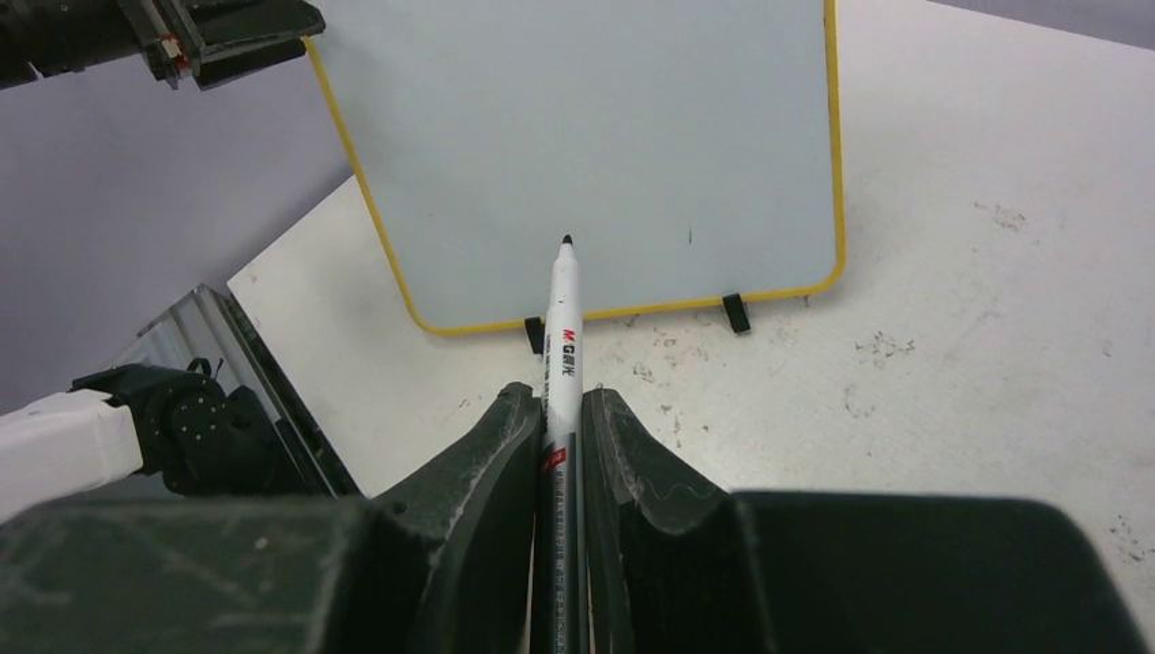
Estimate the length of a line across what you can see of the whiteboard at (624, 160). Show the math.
Physical size ≈ 35.1 cm
Edge pixels: (355, 167), (838, 155)
Size in pixels = √((838 - 355)² + (167 - 155)²) = 483 px
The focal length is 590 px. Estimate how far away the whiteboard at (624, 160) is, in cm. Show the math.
Depth = focal length · physical size / size in pixels = 590 · 35.1 / 483 = 42.9 cm
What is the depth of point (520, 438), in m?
0.103
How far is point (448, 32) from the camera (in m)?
0.395
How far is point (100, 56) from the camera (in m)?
0.337
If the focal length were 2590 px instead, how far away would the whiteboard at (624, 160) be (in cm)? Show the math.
Depth = focal length · physical size / size in pixels = 2590 · 35.1 / 483 = 188.2 cm
